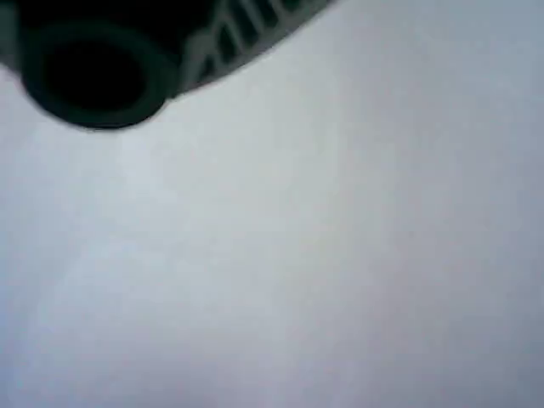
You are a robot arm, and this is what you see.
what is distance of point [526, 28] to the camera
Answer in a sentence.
The depth at point [526, 28] is 0.180m.
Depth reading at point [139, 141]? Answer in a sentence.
In this image, the depth of point [139, 141] is roughly 0.202m.
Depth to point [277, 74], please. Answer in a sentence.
From the lens, point [277, 74] is about 0.189m away.
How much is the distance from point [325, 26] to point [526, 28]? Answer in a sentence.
The direct distance between point [325, 26] and point [526, 28] works out to 0.094m.
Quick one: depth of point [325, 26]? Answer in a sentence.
The distance from the camera to point [325, 26] is 0.180m.
